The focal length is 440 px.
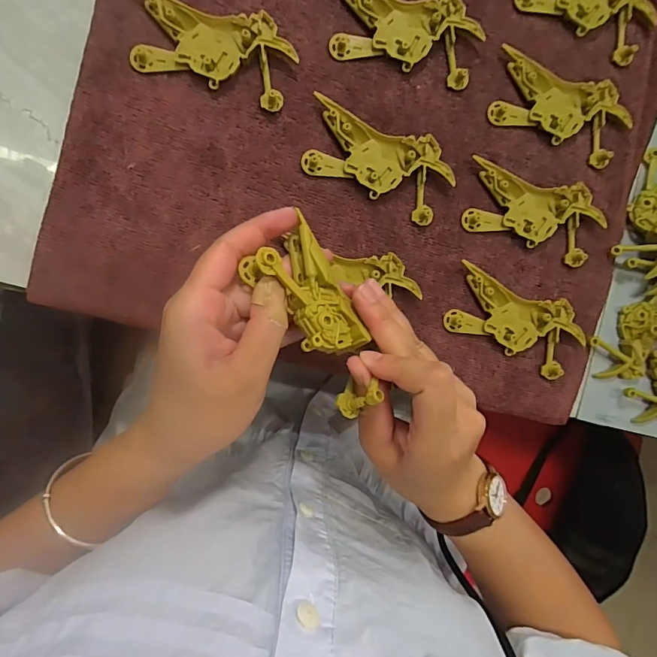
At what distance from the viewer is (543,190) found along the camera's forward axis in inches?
12.24

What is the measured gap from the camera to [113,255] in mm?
284

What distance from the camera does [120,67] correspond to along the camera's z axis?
27.5cm

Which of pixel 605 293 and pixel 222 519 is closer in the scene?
pixel 222 519

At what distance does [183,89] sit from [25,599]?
0.291 metres

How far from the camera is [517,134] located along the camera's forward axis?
0.312 m

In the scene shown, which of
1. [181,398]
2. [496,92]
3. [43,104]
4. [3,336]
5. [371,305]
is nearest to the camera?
[181,398]

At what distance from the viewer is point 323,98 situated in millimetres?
285

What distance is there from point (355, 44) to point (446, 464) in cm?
26.9

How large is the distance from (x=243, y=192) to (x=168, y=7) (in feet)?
0.380

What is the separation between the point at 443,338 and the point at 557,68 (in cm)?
21.0

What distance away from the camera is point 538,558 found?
294 mm

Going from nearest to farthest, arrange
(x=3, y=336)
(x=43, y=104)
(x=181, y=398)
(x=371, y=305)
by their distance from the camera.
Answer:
(x=181, y=398) → (x=371, y=305) → (x=43, y=104) → (x=3, y=336)

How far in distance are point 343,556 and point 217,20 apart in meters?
0.328

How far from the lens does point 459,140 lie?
1.011 ft

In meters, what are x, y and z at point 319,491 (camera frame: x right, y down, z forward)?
(-0.006, 0.114, 0.308)

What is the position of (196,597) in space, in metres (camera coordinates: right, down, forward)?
(-0.055, 0.112, 0.182)

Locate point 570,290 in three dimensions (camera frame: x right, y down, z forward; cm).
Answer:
(18.0, -2.8, 32.7)

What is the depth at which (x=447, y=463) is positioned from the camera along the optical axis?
0.680ft

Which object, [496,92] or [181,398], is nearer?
[181,398]

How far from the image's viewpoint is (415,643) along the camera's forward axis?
19.9 centimetres

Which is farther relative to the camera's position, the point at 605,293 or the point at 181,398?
the point at 605,293

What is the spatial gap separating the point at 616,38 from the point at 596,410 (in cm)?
27.4
